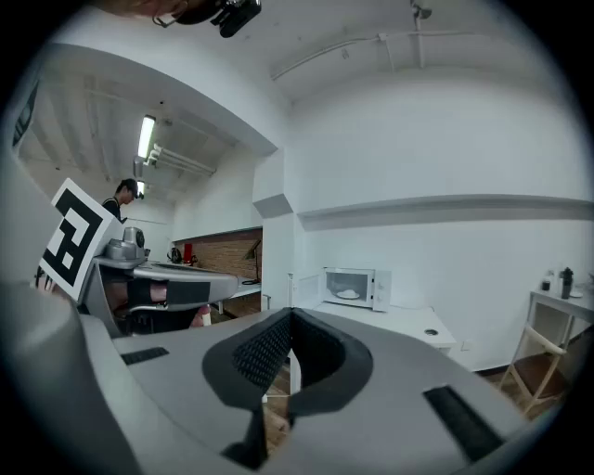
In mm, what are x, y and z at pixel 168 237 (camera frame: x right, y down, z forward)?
(-5120, 40, 4471)

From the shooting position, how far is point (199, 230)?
276.6cm

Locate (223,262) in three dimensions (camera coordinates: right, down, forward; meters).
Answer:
(-1.296, 0.446, 2.304)

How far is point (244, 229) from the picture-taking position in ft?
6.12

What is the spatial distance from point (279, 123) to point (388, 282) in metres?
1.78

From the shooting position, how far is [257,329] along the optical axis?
0.229 feet

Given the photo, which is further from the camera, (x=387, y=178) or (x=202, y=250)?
(x=202, y=250)

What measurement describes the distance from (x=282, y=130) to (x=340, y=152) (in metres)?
0.74

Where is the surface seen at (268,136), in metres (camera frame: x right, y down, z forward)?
(-0.266, -0.966, 1.172)

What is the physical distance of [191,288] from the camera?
9.7cm

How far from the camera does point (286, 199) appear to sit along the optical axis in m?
1.22

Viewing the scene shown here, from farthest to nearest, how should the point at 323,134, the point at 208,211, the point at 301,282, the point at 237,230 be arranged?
the point at 208,211
the point at 237,230
the point at 323,134
the point at 301,282

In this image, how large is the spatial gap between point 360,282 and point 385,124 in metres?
1.34

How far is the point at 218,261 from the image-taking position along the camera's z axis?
239.8 cm

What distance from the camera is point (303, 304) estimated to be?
0.73 meters

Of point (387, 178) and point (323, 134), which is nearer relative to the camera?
point (387, 178)

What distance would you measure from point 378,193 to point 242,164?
2052 millimetres

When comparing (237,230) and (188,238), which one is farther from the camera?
(188,238)

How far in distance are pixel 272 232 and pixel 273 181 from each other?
50.4 centimetres

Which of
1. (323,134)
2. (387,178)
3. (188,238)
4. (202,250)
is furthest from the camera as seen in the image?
(188,238)

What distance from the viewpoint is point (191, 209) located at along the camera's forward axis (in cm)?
327.3

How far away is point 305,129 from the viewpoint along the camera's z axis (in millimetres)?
1341

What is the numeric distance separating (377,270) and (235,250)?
6.537 feet
